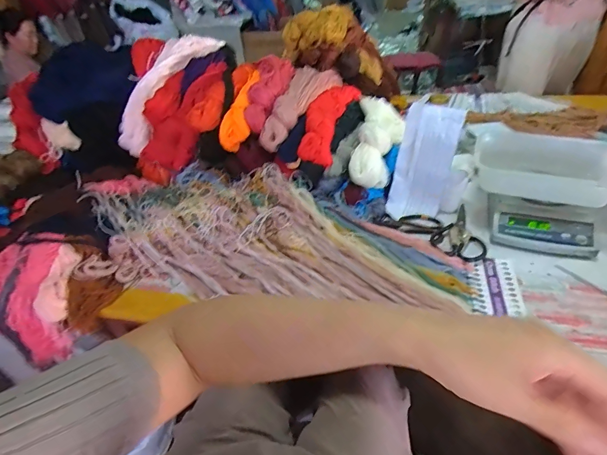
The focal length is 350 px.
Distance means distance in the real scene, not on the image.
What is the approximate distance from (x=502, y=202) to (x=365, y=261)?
1.122 ft

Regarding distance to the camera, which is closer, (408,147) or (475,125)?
(408,147)

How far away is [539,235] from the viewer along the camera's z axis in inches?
28.26

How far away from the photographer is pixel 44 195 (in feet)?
2.711

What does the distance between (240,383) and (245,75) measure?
0.768m

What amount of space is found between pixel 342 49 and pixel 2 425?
116.3 cm

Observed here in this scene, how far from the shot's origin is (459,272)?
2.200ft

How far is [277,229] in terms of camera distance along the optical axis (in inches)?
29.96

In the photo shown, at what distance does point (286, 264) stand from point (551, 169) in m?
0.677

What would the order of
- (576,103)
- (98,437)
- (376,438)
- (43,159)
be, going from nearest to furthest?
(98,437), (376,438), (43,159), (576,103)

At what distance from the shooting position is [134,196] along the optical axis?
33.51 inches

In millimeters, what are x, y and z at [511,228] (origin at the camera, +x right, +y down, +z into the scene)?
(438, 3, 737)

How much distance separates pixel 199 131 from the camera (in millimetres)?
853

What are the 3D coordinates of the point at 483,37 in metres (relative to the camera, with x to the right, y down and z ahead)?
(1.074, -1.136, 2.090)

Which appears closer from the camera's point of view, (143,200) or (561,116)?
(143,200)

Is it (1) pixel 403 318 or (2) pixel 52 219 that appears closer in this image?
(1) pixel 403 318

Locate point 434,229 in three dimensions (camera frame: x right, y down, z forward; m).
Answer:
(0.292, 0.005, 0.781)

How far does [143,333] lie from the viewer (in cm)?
31.8

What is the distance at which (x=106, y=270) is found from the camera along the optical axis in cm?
73.3

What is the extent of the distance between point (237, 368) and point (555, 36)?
167.7cm

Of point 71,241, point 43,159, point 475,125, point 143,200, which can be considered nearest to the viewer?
point 71,241

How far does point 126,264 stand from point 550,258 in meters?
0.880

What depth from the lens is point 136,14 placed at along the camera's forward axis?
2096mm
